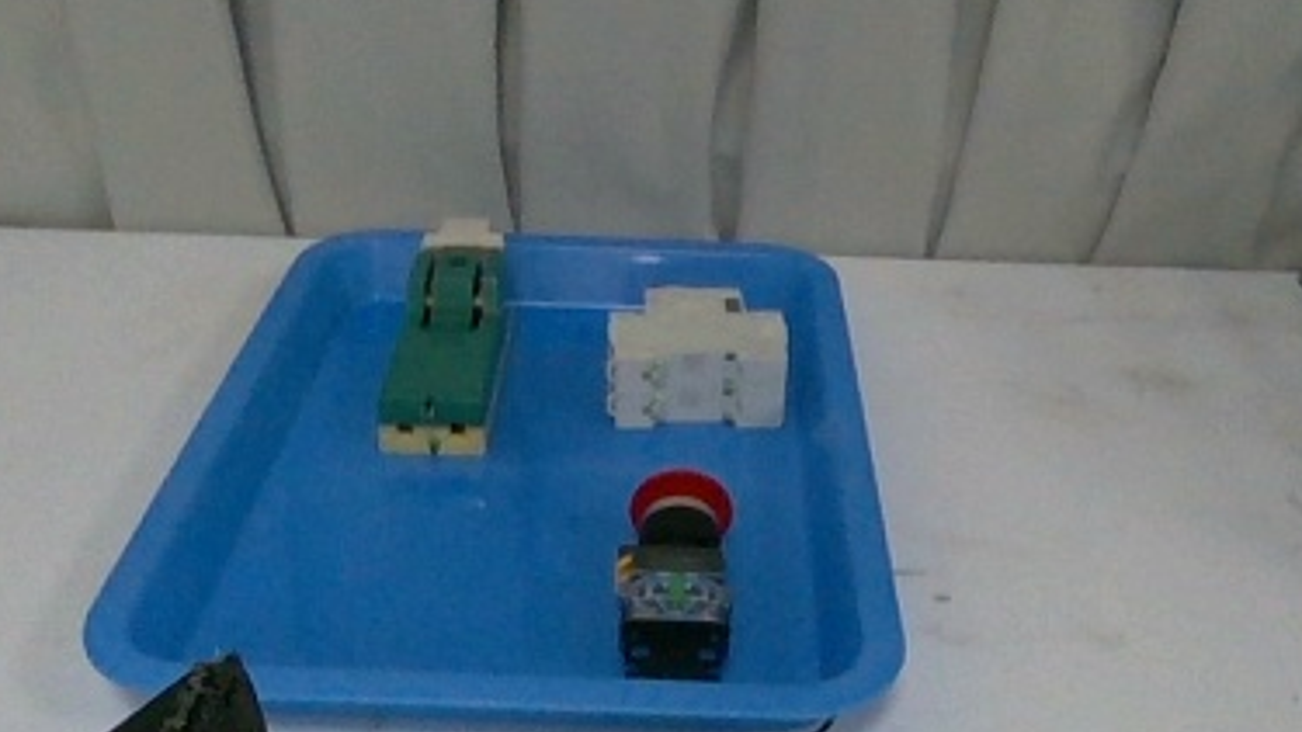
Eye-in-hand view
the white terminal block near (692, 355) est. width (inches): 2.9
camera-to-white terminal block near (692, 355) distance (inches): 23.0
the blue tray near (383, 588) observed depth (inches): 20.0
